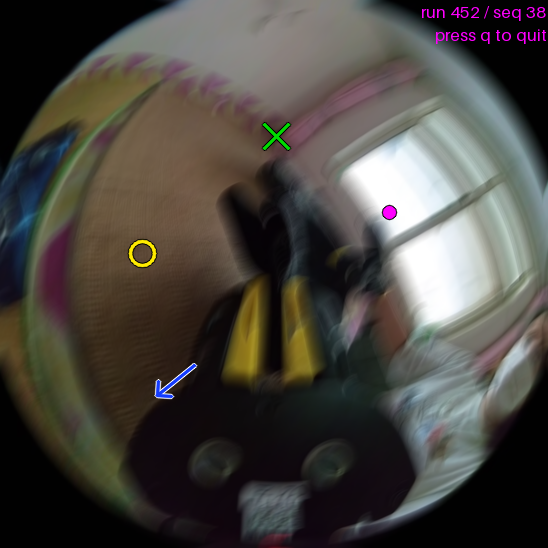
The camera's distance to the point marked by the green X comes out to 1703 mm.
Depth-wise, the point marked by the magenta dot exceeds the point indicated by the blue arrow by 1283 mm.
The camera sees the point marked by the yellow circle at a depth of 225 mm.
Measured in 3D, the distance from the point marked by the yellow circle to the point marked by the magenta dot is 2045 mm.
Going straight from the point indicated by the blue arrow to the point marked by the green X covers 2648 mm.
